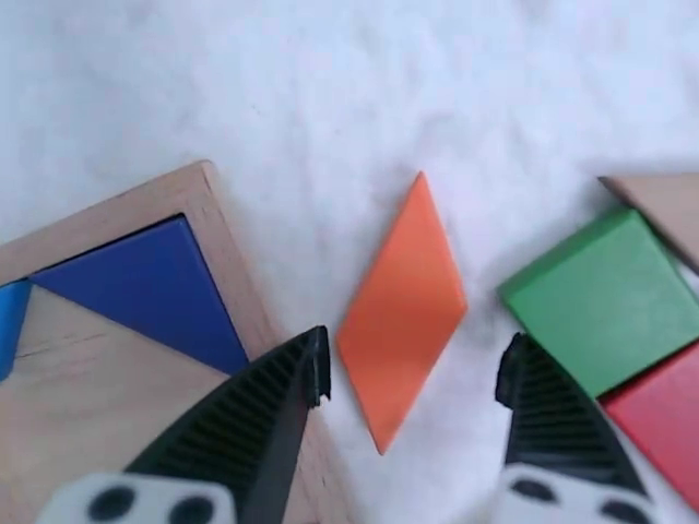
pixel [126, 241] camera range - 12.0 cm
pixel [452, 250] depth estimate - 12.1 cm
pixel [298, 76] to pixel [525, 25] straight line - 5.1 cm
